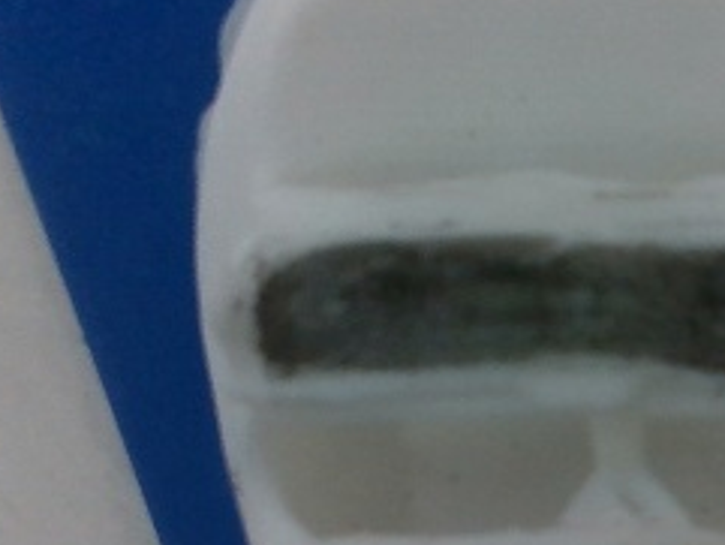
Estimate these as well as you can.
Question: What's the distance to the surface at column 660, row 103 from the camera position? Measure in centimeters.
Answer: about 9 cm

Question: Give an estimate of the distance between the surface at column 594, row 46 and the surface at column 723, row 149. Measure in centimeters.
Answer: about 1 cm

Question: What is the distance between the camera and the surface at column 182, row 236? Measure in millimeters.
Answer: about 147 mm

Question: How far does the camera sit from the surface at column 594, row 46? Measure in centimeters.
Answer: about 9 cm

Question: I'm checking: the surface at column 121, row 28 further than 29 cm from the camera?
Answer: no

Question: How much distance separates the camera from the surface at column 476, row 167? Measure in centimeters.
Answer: about 9 cm

